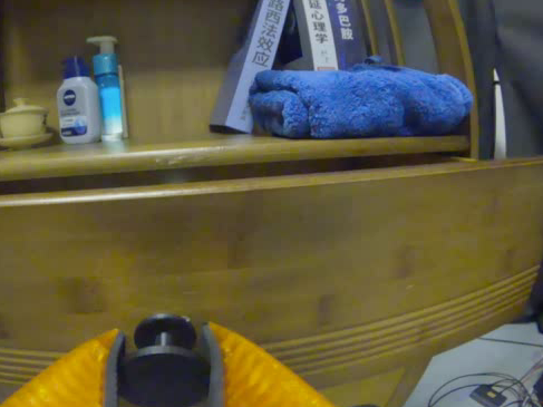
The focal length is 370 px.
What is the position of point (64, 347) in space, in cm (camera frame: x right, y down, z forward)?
(-9.6, 8.4, 14.6)

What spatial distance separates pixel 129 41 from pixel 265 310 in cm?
53.1

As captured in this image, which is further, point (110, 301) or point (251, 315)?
point (251, 315)

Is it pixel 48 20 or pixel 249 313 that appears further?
pixel 48 20

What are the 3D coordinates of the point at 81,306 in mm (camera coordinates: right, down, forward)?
(-84, 56, 145)

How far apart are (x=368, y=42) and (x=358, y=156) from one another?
0.247 metres

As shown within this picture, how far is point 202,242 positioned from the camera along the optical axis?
0.154m

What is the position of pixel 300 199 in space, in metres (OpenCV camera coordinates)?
(0.013, -0.002, 0.162)

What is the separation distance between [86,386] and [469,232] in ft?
0.700

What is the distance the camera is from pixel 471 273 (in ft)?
0.688

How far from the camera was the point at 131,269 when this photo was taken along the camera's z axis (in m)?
0.148

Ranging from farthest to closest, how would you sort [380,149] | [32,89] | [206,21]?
[206,21]
[32,89]
[380,149]

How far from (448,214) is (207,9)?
53.7 cm

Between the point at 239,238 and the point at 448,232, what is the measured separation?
4.87 inches

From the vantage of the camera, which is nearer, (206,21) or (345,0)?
(345,0)

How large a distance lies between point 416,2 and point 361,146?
2.499 feet

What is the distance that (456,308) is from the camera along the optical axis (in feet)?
0.699

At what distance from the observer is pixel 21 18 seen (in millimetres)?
426

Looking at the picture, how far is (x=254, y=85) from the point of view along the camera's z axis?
386mm

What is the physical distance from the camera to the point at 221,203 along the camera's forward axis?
153 mm

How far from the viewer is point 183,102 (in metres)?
0.552

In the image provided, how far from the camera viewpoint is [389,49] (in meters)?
0.381

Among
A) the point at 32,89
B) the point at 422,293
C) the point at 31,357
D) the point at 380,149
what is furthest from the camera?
the point at 32,89
